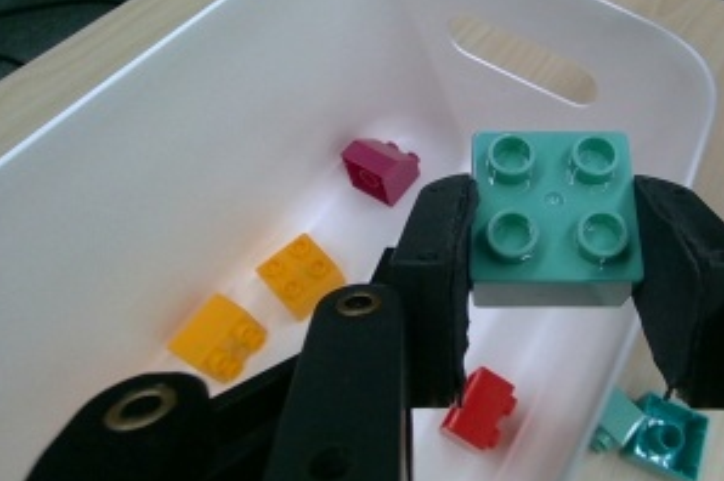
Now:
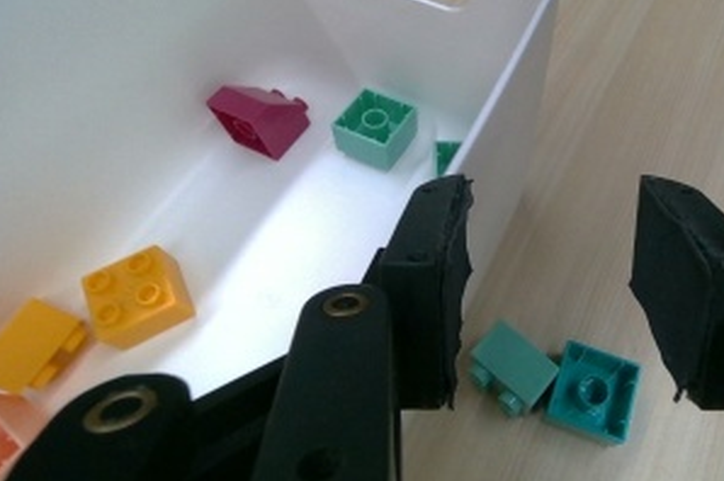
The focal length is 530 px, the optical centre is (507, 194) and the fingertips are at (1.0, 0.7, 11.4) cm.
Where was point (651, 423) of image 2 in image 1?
[713, 467]
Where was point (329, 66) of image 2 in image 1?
[442, 129]
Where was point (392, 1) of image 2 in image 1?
[521, 90]
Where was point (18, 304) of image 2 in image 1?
[205, 296]
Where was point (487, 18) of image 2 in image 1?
[607, 117]
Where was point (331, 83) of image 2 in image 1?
[439, 141]
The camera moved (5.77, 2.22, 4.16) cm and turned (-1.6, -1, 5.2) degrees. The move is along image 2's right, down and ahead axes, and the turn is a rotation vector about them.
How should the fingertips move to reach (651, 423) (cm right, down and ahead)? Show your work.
Match in image 1: (713, 467)
Lens distortion: small
Without the rotation = (713, 467) rotated by (1.6, 1, -5.2) degrees = (744, 431)
Shift in x = 744 − 651 = 93 px
Pixels from centre = 744 − 507 = 237 px
Depth = (focal length × move right − pixels from centre × move ahead) ÷ shift = (530 × 5.77 − 237 × 4.16) ÷ 93 = (3058.1 − 985.92) ÷ 93 = 2072.18 ÷ 93 = 22.3 cm
Right of the camera = (x − centre x) × depth ÷ focal length = (651 − 507) × 22.3 ÷ 530 = 6.1 cm
Down from the camera = (y − centre y) × depth ÷ focal length = (423 − 194) × 22.3 ÷ 530 = 9.6 cm
From the fingertips = (right, down, depth) − fingertips = (6.1, 9.6, 22.3) − (1.0, 0.7, 11.4) = (5.1, 8.9, 10.9) cm
Between the fingers? no
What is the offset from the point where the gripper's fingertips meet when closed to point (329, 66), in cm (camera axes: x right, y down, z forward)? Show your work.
Match in image 1: (442, 129)
Lens distortion: small
Without the rotation = (442, 129) rotated by (1.6, 1, -5.2) degrees = (445, 120)
Shift in x = 445 − 329 = 116 px
Pixels from centre = 445 − 507 = -62 px
Depth = (focal length × move right − pixels from centre × move ahead) ÷ shift = (530 × 5.77 − (-62) × 4.16) ÷ 116 = (3058.1 − (-257.92)) ÷ 116 = 3316.02 ÷ 116 = 28.6 cm
Right of the camera = (x − centre x) × depth ÷ focal length = (329 − 507) × 28.6 ÷ 530 = -9.6 cm
Down from the camera = (y − centre y) × depth ÷ focal length = (66 − 194) × 28.6 ÷ 530 = -6.9 cm
From the fingertips = (right, down, depth) − fingertips = (-9.6, -6.9, 28.6) − (1.0, 0.7, 11.4) = (-10.6, -7.6, 17.2) cm
Between the fingers? no
